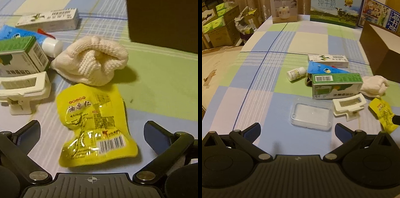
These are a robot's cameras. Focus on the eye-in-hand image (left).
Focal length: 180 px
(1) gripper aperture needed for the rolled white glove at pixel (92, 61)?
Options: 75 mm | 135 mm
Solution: 75 mm
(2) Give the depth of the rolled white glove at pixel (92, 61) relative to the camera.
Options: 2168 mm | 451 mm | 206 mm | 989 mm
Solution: 206 mm
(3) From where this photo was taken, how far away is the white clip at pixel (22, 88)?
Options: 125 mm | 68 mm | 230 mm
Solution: 230 mm
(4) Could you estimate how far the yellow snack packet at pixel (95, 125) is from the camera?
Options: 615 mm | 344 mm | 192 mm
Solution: 192 mm
